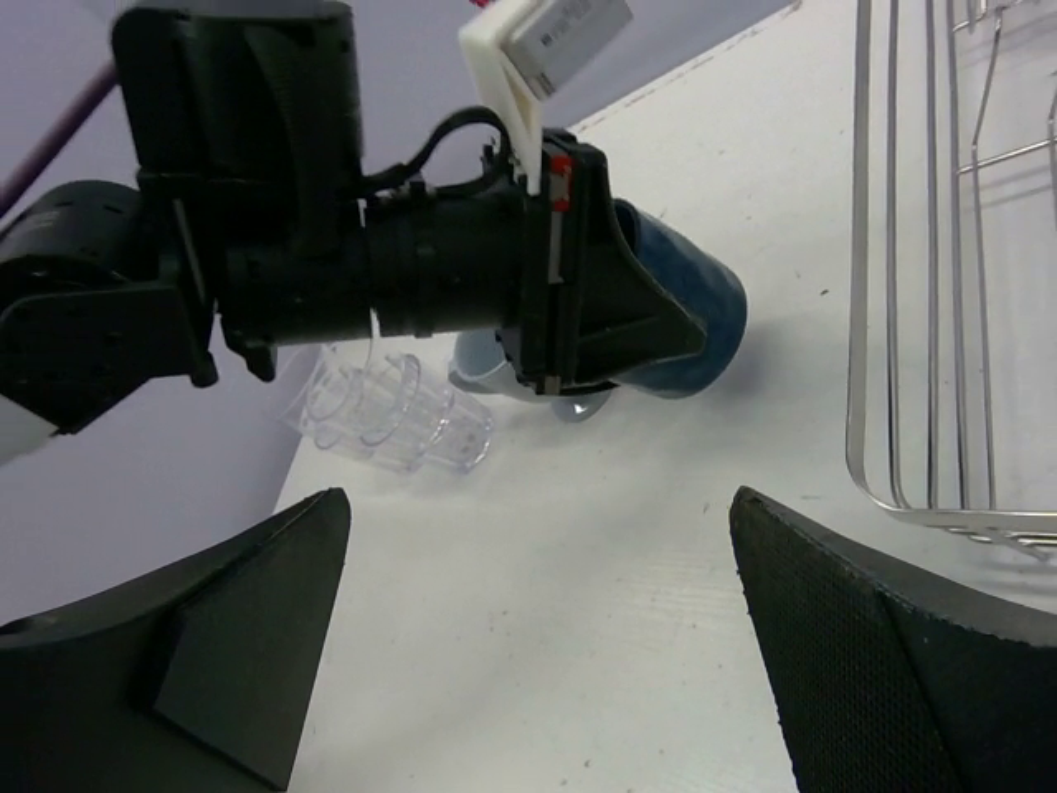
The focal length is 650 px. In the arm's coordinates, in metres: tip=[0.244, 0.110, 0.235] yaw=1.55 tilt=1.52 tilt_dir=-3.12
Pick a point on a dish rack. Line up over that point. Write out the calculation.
Dish rack: pixel (952, 356)
Where the gripper would land: (896, 667)
Error right in the picture ≈ 0.070 m
Error up in the picture ≈ 0.134 m
Picture right, in the arm's axes = (cos(yaw), sin(yaw)) = (cos(1.55), sin(1.55)) = (0.021, 1.000)
Picture up, in the arm's axes = (-sin(yaw), cos(yaw)) = (-1.000, 0.021)
Move = error right · picture right + error up · picture up = 0.070 · (0.021, 1.000) + 0.134 · (-1.000, 0.021) = (-0.133, 0.073) m
Target = tip + move = (0.244, 0.110) + (-0.133, 0.073) = (0.111, 0.183) m
Distance to move = √((-0.133)² + 0.073²) = 0.152 m
Lined up before moving (within 0.02 m)? 0.152 ≥ 0.02, so no
